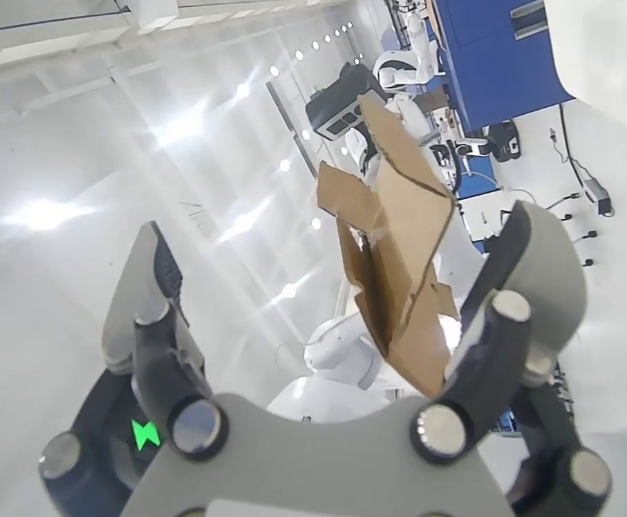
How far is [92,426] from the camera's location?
8.1 centimetres

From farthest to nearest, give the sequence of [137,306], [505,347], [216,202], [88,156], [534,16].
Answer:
[216,202]
[88,156]
[534,16]
[137,306]
[505,347]

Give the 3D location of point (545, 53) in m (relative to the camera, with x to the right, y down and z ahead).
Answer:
(0.756, -0.650, 0.954)

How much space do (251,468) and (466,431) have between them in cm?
3.9

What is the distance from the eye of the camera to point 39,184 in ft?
11.024

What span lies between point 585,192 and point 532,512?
2921 mm

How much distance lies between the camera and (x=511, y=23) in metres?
0.939

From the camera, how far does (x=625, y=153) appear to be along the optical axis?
5.475 feet

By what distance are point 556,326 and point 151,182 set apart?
476.5 cm

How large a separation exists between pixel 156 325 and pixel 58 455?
0.032 metres

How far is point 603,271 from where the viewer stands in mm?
2430

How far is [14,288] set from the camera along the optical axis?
3.137m

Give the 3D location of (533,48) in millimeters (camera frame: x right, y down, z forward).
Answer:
(719, -670, 958)

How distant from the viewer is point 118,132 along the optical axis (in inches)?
157.32

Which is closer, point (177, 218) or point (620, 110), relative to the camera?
point (620, 110)

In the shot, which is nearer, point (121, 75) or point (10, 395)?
point (10, 395)

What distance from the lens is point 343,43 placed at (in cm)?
703.4

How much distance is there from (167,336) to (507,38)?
1329mm

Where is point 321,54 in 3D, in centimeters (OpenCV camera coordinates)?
(27.7, -473.2, 713.5)

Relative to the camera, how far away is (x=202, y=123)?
16.076 ft

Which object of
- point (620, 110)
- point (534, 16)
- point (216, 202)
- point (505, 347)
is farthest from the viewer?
point (216, 202)

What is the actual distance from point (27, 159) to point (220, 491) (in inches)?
178.24

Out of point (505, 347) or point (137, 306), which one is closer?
point (505, 347)
